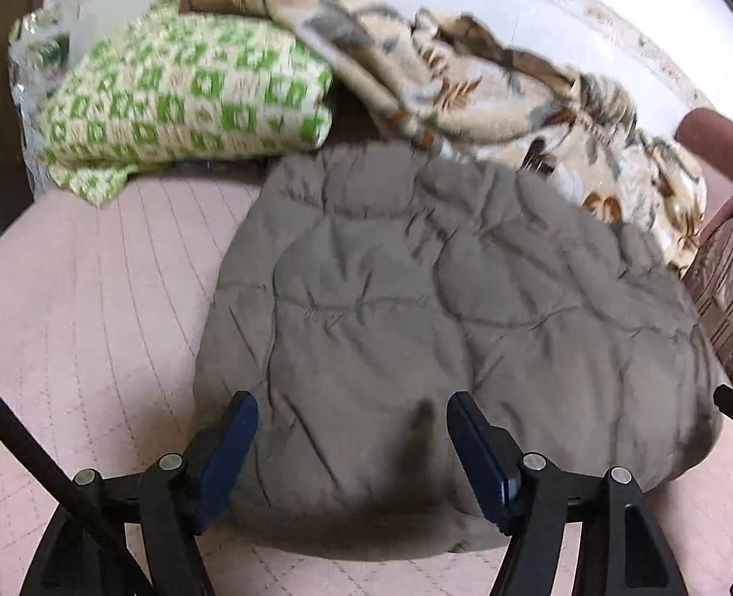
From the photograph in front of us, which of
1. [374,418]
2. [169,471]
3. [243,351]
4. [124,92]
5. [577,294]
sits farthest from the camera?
[124,92]

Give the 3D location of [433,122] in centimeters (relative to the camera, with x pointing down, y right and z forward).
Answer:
(-21.8, 8.5, 35.5)

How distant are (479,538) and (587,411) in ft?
0.275

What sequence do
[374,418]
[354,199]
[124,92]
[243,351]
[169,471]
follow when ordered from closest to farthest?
[169,471]
[374,418]
[243,351]
[354,199]
[124,92]

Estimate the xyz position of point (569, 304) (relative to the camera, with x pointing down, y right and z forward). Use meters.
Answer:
(0.003, 0.121, 0.165)

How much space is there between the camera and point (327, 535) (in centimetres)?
10.9

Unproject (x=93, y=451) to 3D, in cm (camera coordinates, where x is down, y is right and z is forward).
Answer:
(10.2, -18.3, 14.0)

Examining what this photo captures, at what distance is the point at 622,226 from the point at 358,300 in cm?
36.3

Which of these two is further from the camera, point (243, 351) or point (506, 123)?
point (506, 123)

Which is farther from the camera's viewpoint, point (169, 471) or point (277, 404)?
point (277, 404)

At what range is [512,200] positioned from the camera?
231 mm

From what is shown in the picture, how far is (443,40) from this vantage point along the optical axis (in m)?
0.429

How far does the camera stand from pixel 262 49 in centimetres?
27.3

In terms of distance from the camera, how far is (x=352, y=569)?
13.7 cm

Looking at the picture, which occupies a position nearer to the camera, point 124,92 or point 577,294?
point 577,294

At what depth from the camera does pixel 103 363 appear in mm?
190

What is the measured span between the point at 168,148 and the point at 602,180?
65.2cm

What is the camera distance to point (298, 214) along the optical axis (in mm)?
217

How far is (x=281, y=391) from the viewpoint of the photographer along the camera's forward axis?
0.436 feet

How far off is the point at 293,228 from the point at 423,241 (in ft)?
0.276

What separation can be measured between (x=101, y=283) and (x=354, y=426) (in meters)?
0.299

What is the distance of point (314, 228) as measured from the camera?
0.671 feet

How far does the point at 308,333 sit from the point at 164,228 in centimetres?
28.6
